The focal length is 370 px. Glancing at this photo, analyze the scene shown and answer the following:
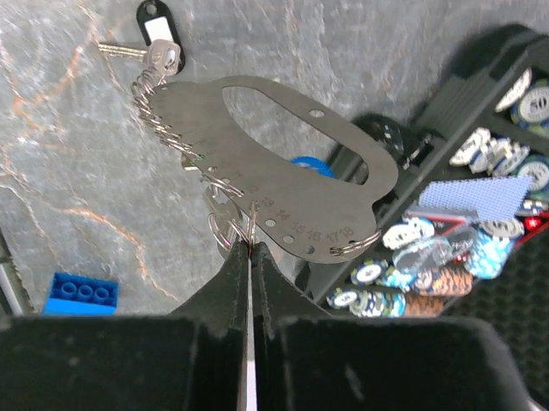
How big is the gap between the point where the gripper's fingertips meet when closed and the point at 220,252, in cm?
23.9

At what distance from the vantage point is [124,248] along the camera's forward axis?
36.1 centimetres

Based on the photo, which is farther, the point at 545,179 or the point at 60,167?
the point at 545,179

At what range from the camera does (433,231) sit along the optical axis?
0.366m

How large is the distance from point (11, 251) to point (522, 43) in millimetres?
443

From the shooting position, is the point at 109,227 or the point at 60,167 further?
the point at 109,227

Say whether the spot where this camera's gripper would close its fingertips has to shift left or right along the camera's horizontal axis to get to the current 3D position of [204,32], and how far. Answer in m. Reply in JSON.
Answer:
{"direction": "left", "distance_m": 0.038}

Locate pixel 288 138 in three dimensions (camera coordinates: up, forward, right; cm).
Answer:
(5.8, 32.4, 1.2)

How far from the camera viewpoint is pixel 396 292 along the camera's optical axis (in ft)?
1.451

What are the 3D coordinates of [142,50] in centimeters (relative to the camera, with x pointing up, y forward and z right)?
(10.5, 24.5, -8.9)

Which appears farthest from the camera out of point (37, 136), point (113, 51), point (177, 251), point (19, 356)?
point (177, 251)

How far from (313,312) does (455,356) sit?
0.051 metres

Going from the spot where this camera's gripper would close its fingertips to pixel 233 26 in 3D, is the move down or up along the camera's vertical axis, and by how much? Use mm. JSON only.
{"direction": "up", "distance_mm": 139}

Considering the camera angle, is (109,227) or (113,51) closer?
(113,51)

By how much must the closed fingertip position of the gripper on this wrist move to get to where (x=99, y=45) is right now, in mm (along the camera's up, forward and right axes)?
(122, 86, -105)

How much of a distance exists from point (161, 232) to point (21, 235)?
0.122 metres

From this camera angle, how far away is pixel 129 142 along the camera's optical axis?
0.287 m

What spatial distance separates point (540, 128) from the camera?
0.976 feet

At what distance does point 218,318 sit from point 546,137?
34.3 cm

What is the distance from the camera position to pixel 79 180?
29.7 cm

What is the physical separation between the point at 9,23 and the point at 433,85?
12.53 inches

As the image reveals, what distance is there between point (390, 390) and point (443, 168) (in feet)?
1.031

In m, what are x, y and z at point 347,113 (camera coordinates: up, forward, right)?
(0.079, 0.323, 0.063)

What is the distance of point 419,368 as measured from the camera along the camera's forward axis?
0.105 feet

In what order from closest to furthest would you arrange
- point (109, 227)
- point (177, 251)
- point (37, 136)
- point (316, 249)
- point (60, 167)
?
point (316, 249), point (37, 136), point (60, 167), point (109, 227), point (177, 251)

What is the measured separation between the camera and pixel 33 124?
0.844 feet

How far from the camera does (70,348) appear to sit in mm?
31
